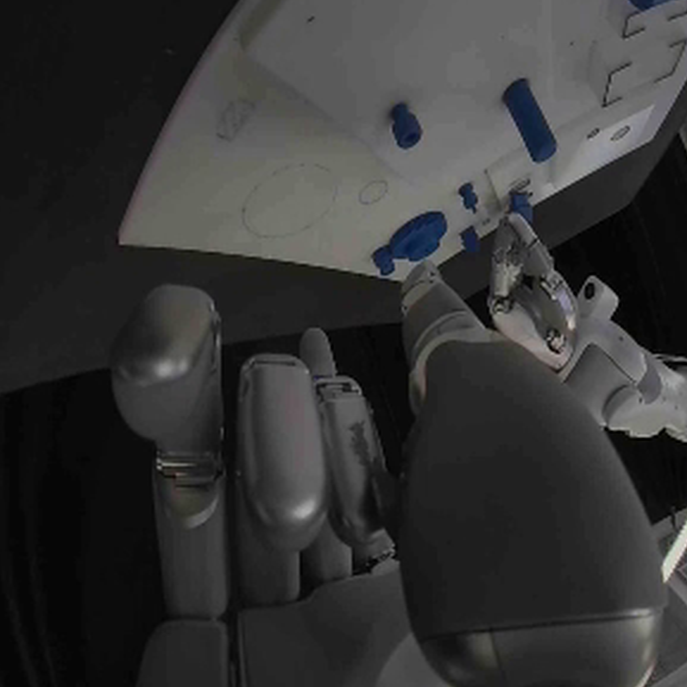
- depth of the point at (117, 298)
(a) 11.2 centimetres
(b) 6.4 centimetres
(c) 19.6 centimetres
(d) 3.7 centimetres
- c
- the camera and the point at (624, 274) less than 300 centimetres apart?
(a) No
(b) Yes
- b
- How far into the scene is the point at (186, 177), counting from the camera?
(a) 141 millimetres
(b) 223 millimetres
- a
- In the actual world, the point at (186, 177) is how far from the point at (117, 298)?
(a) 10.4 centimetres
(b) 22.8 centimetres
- a
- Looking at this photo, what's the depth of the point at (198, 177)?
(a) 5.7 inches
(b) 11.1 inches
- a
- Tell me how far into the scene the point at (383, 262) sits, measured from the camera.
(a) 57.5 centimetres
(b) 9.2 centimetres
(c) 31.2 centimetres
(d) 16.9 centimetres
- c
